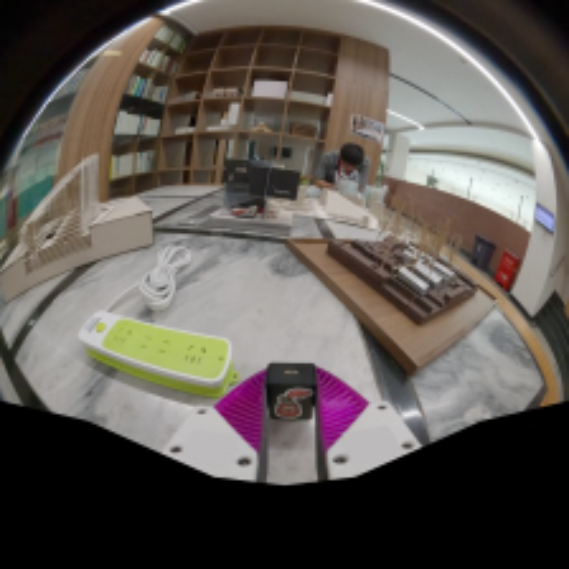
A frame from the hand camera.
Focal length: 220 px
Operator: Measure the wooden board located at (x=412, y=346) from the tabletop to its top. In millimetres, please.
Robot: 20 millimetres
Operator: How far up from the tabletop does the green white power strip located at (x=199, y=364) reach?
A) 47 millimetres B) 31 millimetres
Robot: B
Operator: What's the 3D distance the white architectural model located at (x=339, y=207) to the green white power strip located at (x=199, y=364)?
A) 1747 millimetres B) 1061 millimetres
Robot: B
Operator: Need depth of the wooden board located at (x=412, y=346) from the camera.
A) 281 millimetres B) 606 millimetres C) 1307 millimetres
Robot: A
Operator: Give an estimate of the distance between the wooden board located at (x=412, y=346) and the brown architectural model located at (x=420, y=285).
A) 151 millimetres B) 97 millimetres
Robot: A
